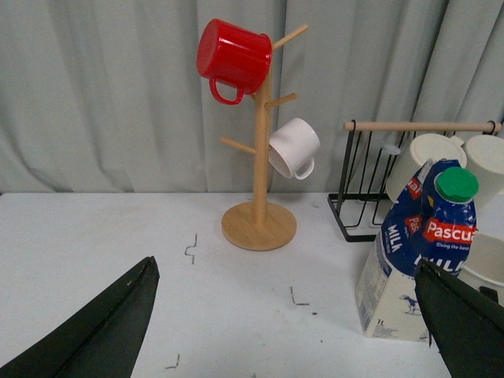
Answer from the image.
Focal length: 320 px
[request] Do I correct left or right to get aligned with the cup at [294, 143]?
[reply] right
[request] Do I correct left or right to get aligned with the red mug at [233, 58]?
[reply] left
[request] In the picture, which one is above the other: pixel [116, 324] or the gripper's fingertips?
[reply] the gripper's fingertips
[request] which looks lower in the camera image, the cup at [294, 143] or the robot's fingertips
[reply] the robot's fingertips
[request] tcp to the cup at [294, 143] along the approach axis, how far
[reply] 35.9 centimetres
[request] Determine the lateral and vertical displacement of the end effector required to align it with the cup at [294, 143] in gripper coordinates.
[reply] 5.4 centimetres right / 9.8 centimetres down
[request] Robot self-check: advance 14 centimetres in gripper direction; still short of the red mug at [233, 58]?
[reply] yes
